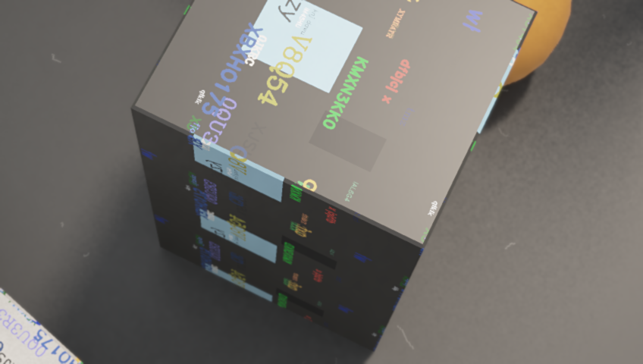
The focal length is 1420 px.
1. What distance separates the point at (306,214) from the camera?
34.5 cm.
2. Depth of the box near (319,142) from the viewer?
33.2 cm.
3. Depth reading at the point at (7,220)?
45.5 cm.
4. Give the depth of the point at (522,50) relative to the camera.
43.7 cm.
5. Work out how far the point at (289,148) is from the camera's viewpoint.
33.1 cm.
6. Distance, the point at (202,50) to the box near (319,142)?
3.6 cm.
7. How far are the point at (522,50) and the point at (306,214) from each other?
12.3 cm.
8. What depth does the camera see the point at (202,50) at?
33.7 cm.
